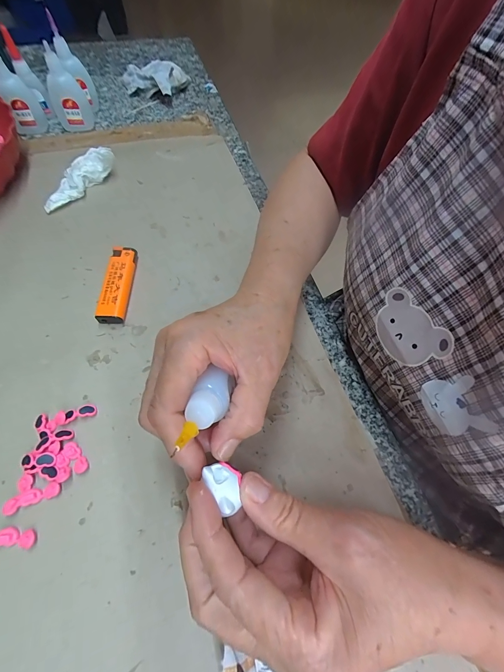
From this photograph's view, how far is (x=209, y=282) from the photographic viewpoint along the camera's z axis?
28.9 cm

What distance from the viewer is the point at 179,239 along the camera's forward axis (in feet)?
1.034

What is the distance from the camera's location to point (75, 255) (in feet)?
0.970

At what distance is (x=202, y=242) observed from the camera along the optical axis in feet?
1.028

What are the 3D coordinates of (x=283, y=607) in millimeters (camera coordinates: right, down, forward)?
(13, 108, 117)

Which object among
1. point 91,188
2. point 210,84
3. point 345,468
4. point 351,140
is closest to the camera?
point 345,468

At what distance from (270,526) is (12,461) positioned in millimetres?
192

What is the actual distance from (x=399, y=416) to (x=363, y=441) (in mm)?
37

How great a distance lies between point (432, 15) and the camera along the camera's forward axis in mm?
164

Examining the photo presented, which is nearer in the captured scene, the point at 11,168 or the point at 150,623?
the point at 150,623

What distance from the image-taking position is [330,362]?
26.5 centimetres

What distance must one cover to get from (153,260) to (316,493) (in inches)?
10.04

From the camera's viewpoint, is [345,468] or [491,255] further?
[345,468]

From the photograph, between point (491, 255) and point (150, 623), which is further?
point (150, 623)

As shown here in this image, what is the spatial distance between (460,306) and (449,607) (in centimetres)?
13.9

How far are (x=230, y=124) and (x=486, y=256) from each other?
441mm

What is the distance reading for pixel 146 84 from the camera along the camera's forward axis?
0.465 m

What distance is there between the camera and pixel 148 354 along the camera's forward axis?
0.251 metres

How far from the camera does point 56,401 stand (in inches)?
9.06

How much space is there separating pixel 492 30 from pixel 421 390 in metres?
0.184

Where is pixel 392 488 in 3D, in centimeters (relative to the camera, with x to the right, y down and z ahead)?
(10.5, 11.4, 21.9)

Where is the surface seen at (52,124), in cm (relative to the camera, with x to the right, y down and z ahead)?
(-28.9, -30.7, 42.6)

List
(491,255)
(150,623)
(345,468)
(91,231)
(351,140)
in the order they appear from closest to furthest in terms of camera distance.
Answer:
(491,255) → (150,623) → (345,468) → (351,140) → (91,231)
